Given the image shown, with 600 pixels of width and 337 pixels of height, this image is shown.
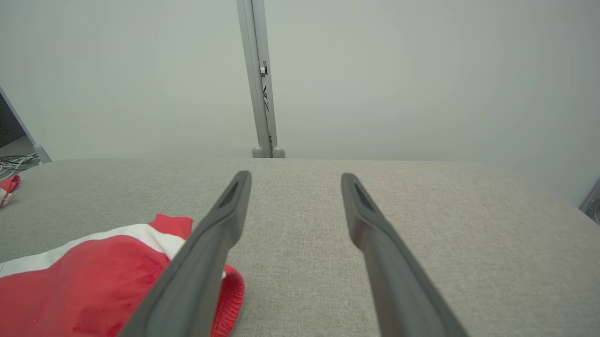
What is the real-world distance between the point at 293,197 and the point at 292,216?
39mm

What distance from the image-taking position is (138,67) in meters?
0.659

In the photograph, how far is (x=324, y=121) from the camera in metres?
0.669

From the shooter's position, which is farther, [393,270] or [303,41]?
[303,41]

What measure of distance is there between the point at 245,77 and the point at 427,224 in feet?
1.867

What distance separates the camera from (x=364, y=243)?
3.13 inches

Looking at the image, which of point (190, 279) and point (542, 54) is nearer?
point (190, 279)

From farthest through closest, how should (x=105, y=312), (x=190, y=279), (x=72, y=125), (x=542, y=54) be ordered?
(x=72, y=125) → (x=542, y=54) → (x=105, y=312) → (x=190, y=279)

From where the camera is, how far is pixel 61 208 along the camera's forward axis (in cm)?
33.2

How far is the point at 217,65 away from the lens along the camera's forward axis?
2.054 feet

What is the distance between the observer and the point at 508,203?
29.9cm

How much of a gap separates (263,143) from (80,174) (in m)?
0.449

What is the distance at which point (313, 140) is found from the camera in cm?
70.6

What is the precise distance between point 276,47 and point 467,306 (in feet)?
2.016

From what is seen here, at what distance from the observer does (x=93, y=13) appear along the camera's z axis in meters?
0.595

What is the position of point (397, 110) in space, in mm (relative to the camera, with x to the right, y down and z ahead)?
(272, -150, 619)

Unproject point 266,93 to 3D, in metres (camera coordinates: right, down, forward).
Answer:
(-0.091, -0.206, 0.654)

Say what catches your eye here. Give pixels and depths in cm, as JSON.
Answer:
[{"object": "garment", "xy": [94, 281], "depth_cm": 14.3}]
